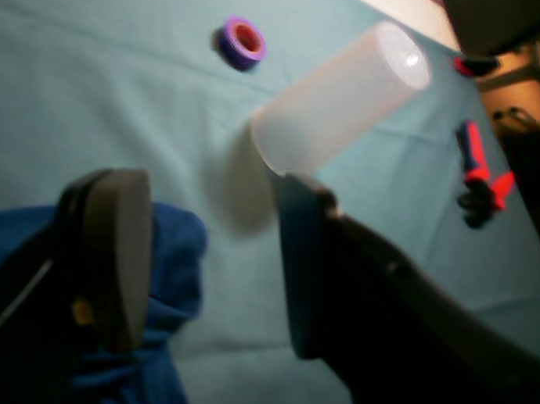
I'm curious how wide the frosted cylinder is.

About 6 cm.

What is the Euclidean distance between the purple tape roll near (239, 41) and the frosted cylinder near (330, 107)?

About 15 cm.

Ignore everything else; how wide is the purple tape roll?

About 5 cm.

